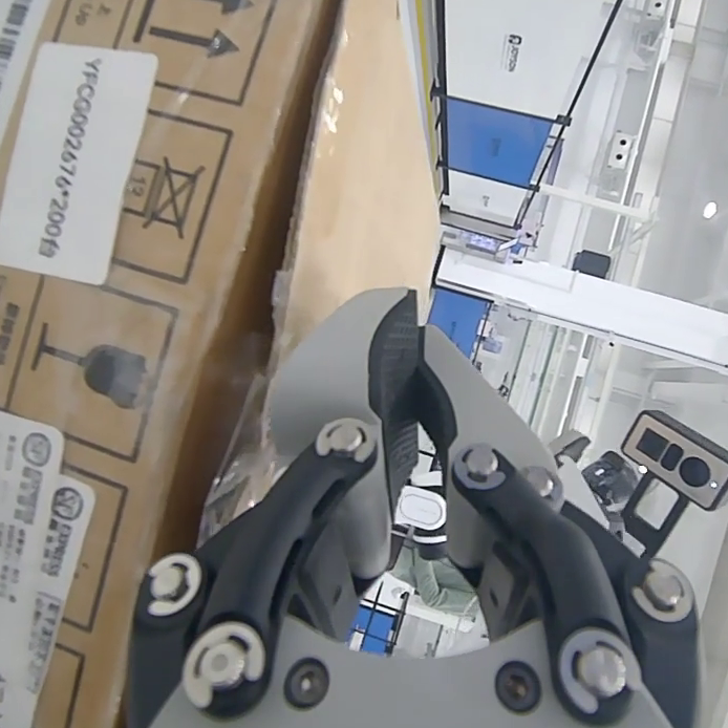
The white label at (86,102): how long (mm)?

48 mm end to end.

